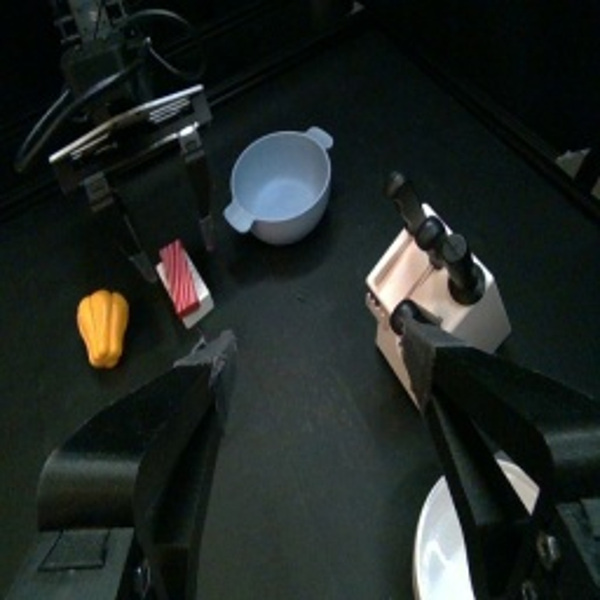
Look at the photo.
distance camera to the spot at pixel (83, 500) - 57 mm
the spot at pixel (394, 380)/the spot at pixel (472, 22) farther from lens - the spot at pixel (472, 22)
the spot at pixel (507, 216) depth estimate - 429 mm
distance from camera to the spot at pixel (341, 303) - 399 mm
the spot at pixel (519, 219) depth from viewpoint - 426 mm
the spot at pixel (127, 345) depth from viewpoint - 407 mm
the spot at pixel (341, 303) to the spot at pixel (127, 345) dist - 238 mm
